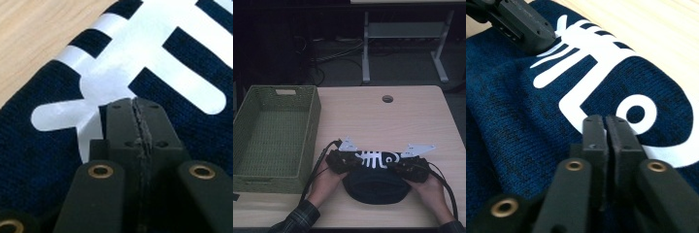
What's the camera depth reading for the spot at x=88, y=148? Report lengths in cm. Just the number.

9

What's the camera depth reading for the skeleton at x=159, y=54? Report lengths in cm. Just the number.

9

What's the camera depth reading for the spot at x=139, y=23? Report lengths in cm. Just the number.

9

